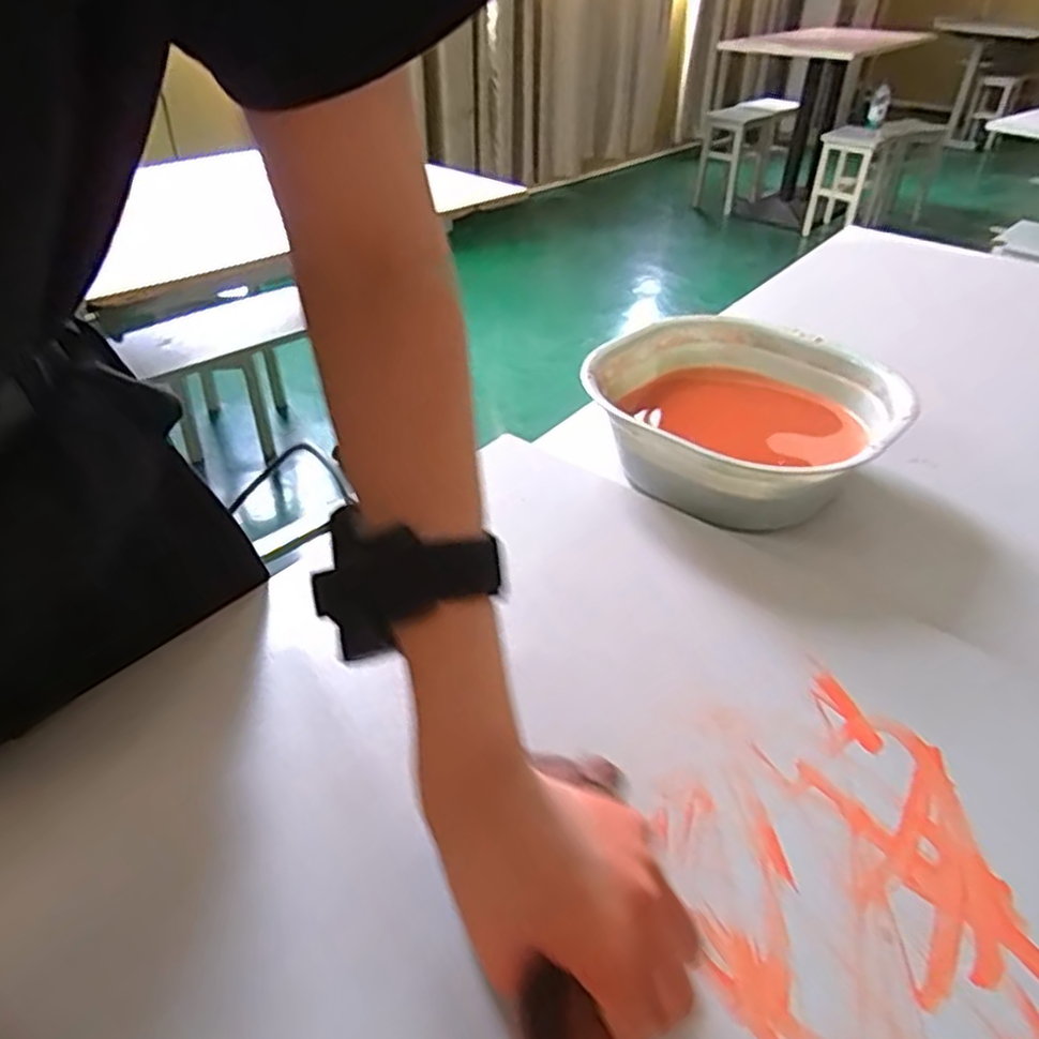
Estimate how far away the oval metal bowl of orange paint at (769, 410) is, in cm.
62.5
